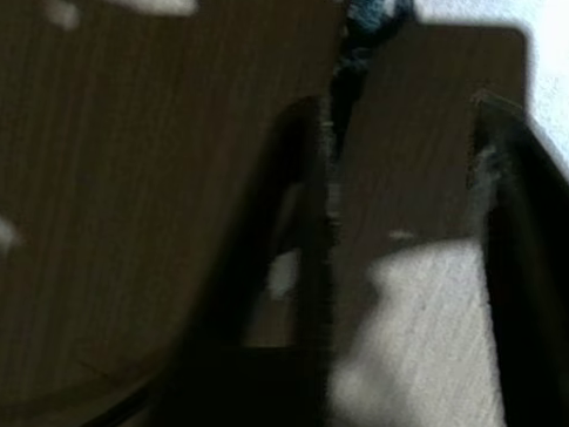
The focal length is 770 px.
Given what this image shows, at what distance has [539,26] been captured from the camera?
0.163m

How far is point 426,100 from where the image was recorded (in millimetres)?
174

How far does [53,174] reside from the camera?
7.71 inches

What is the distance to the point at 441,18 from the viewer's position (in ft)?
0.543

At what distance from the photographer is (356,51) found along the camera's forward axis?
16.8cm

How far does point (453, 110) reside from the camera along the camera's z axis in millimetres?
174

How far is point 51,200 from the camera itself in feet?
0.653

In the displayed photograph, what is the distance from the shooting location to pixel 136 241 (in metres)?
0.200

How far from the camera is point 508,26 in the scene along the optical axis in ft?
0.538
